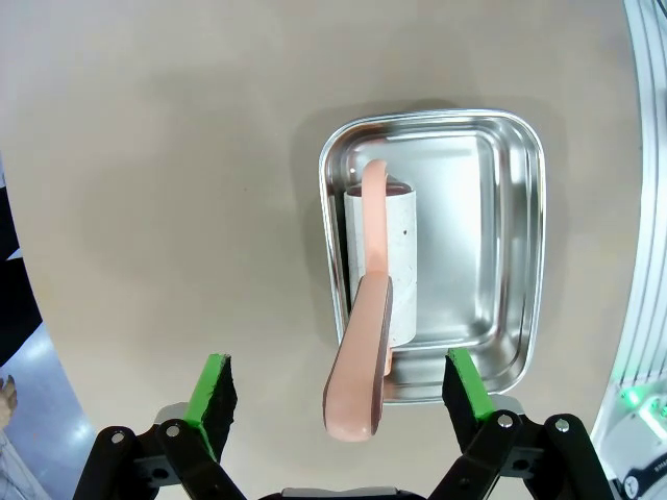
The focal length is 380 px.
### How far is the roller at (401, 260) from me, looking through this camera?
Close to 22.4 cm.

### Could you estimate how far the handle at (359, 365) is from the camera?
13.8 cm.

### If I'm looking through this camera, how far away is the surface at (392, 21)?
It's about 21.9 cm away.

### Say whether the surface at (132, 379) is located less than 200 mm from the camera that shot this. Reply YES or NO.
NO.

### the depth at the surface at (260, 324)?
Estimated at 30.1 cm.

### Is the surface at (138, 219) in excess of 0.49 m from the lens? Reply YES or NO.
NO.

